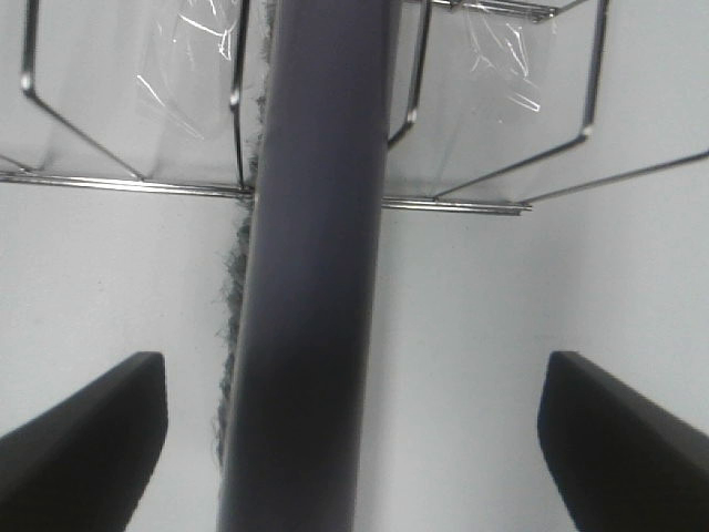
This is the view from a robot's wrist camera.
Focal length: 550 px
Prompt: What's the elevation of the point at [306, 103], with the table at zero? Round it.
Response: It's 10 cm up.

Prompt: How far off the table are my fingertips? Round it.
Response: I'd estimate 10 cm.

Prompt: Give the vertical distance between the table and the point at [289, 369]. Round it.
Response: Its height is 11 cm.

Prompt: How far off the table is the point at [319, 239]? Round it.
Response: Its height is 11 cm.

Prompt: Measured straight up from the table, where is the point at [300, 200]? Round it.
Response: It's 11 cm up.

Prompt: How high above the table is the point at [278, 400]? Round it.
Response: Its height is 11 cm.

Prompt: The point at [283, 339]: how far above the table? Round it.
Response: It's 11 cm up.

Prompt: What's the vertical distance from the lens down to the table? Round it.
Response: The camera is at 22 cm.

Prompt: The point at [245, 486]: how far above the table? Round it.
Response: Its height is 11 cm.

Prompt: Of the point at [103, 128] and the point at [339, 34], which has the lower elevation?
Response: The point at [103, 128] is lower.

